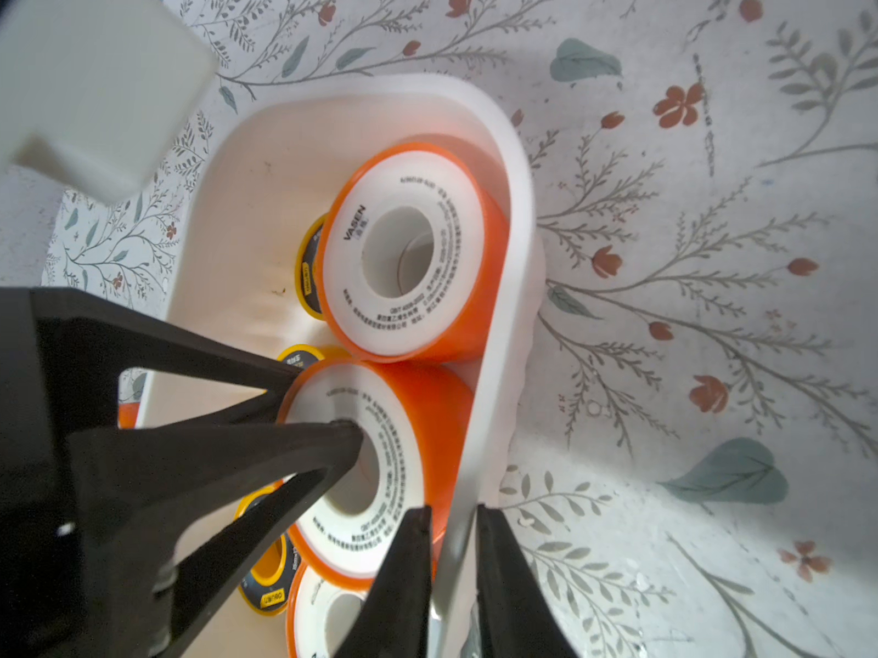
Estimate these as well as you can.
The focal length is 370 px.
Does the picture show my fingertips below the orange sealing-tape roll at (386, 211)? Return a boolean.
True
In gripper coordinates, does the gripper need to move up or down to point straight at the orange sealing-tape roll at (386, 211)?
Up
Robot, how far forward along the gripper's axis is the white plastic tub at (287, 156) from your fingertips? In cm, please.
11.9 centimeters
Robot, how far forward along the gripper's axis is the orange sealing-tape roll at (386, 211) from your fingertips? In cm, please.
7.4 centimeters
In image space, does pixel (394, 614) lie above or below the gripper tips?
Below
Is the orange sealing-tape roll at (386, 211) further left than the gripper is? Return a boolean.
True
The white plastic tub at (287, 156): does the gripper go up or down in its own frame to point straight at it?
Up
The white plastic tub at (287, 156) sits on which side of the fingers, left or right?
Left
